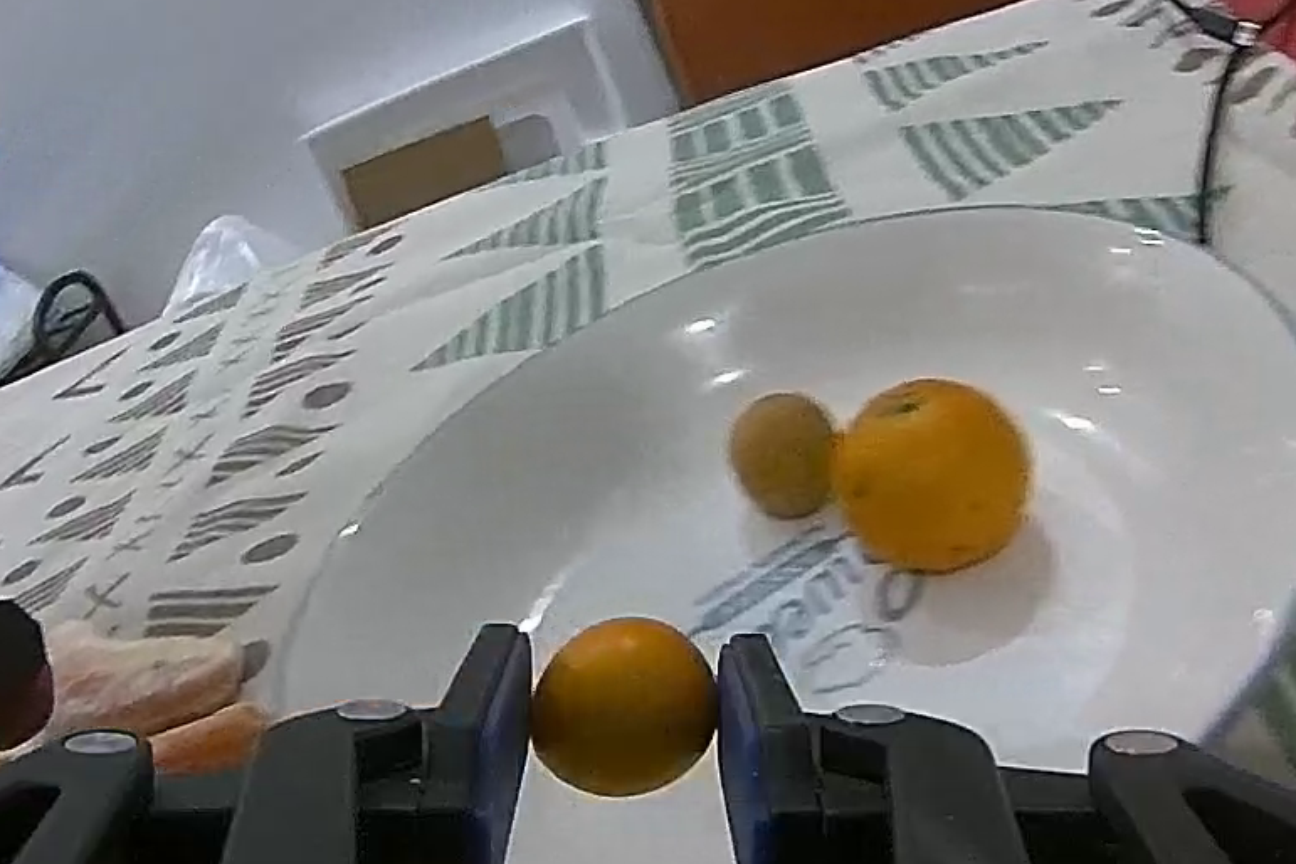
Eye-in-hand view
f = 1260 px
Input: Would the small orange fruit @ (928, 471) have to move leftward in the picture to reach its centre?
Output: Yes
Input: Does the small orange fruit @ (928, 471) appear somewhere other than left of the photo's centre?
Output: Yes
